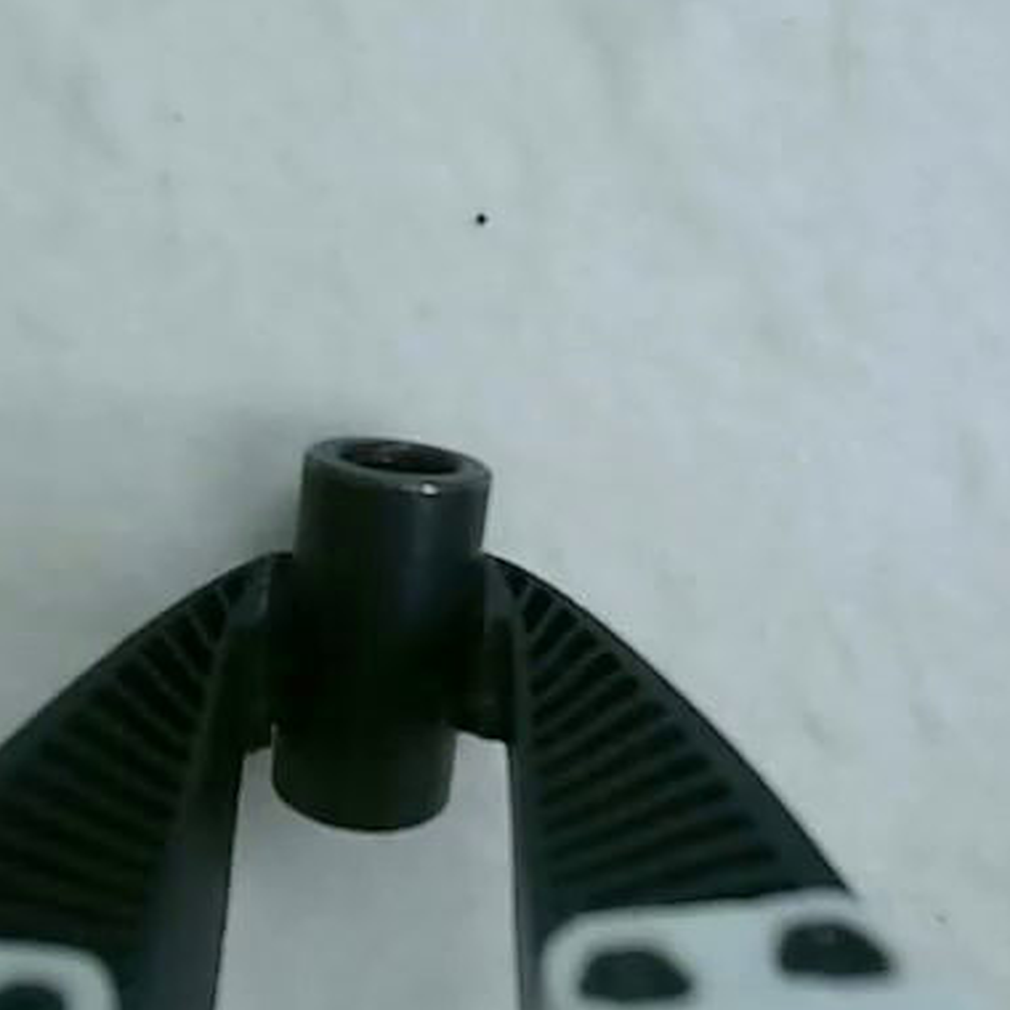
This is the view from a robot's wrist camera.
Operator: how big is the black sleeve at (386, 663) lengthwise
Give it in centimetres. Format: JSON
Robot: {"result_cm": 3.9}
